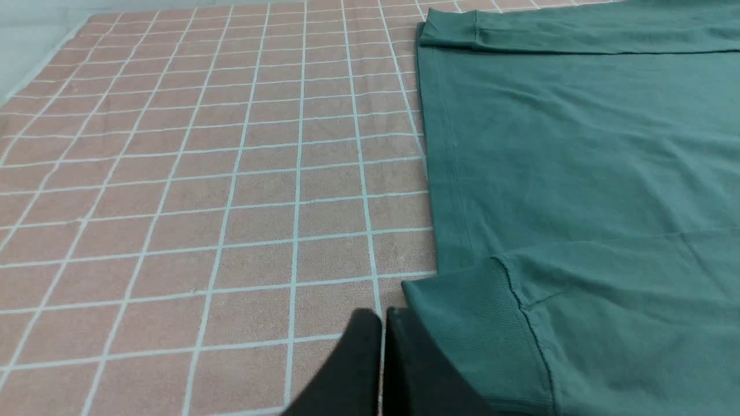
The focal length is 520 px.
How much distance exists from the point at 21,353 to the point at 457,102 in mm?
360

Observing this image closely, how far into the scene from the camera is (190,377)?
0.26 metres

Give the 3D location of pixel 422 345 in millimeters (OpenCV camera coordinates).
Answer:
(9, 24, 96)

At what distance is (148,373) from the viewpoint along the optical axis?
261 millimetres

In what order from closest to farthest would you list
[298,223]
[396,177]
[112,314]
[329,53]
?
[112,314] < [298,223] < [396,177] < [329,53]

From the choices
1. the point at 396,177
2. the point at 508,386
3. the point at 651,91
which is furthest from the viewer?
the point at 651,91

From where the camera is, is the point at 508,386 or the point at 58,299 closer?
the point at 508,386

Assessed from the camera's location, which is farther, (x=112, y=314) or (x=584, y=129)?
(x=584, y=129)

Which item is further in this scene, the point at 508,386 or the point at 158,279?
the point at 158,279

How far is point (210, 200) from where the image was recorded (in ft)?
1.21

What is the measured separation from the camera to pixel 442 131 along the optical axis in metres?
0.42

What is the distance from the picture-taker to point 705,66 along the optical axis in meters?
0.48

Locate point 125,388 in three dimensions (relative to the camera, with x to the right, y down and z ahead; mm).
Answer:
(-120, 85, 255)

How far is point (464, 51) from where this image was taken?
538mm

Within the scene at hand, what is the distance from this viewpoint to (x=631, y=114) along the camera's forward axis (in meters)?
0.42

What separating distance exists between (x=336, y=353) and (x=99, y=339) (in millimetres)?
235

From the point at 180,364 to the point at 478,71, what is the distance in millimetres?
376

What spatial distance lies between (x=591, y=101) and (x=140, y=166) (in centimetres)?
37.1

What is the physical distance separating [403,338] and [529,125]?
0.36 metres

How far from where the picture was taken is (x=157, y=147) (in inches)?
16.76

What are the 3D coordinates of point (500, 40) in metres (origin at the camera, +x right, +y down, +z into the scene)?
(0.135, -0.184, 0.551)

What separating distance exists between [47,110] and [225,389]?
1.221 feet

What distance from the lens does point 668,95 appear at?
44.4cm
